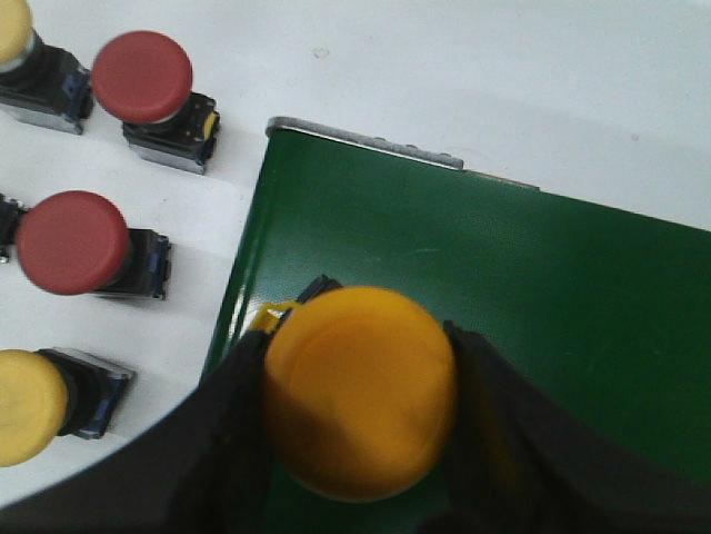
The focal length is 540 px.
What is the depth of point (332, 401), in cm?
10.3
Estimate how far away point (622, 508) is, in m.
0.060
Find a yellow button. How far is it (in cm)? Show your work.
Position in the image: (33, 388)
Edges: (33, 353), (33, 455)
Size in pixels = 455 − 353 = 102 px
Actual size ≈ 3.4 cm
Distance from the camera = focal length × actual size / size in pixels = 540 × 3.4 / 102 = 18.0 cm
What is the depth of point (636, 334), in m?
0.212
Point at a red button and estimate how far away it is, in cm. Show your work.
Position in the image: (72, 238)
Edges: (73, 191), (73, 294)
Size in pixels = 294 − 191 = 103 px
Actual size ≈ 3.7 cm
Distance from the camera = focal length × actual size / size in pixels = 540 × 3.7 / 103 = 19.4 cm
